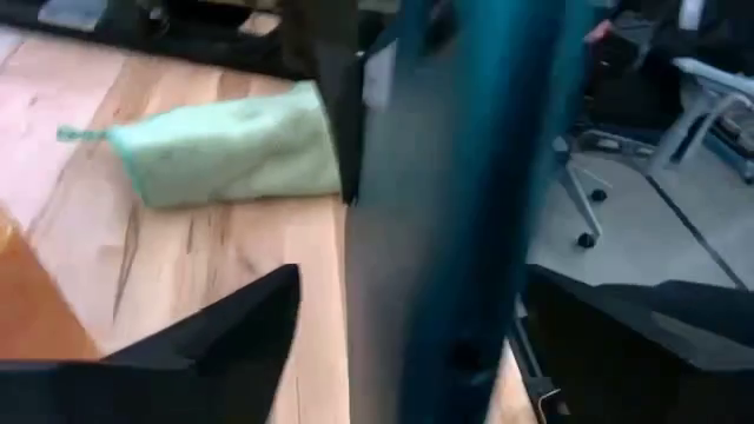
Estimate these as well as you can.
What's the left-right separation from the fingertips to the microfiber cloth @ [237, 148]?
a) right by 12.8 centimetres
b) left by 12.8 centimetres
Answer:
b) left by 12.8 centimetres
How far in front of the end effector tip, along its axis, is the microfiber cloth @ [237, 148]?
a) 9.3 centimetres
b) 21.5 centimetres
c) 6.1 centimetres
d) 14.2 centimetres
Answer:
b) 21.5 centimetres
